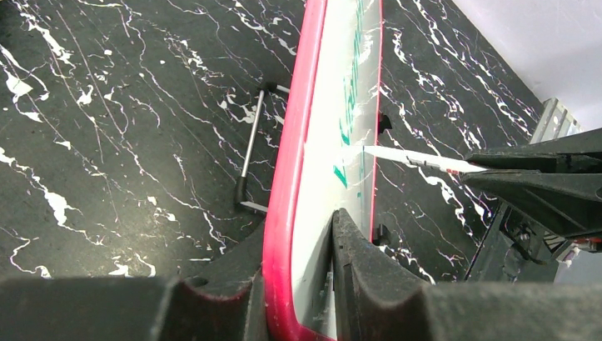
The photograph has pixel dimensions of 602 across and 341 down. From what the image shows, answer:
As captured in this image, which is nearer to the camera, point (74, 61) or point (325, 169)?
point (325, 169)

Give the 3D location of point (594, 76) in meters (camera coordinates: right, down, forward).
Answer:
(0.535, -0.171, 0.628)

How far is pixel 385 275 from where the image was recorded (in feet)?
0.254

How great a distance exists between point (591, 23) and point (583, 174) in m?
0.570

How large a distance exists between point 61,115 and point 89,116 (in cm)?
2.1

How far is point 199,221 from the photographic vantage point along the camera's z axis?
324mm

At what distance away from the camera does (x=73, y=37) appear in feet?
1.102

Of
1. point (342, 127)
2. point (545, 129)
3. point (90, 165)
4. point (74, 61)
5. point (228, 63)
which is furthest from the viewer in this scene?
point (545, 129)

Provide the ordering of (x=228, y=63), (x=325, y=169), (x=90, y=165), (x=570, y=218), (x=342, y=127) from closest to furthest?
(x=325, y=169), (x=342, y=127), (x=570, y=218), (x=90, y=165), (x=228, y=63)

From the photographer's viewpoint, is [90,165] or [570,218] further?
[90,165]

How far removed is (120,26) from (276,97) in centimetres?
17.0

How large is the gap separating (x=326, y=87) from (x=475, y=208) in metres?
0.449

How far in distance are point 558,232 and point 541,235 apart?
329 mm

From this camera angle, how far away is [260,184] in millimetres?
363

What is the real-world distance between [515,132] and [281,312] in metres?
0.639

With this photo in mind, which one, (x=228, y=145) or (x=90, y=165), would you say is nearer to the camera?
(x=90, y=165)

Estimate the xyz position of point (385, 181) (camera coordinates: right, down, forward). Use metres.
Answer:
(0.103, 0.013, 0.434)

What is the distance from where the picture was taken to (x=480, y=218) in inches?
19.08

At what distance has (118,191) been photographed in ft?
0.999

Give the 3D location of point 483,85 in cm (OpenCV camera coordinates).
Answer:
(31.8, -14.8, 61.2)

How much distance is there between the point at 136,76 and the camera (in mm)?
348

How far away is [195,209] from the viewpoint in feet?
1.070

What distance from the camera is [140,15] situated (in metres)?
0.374
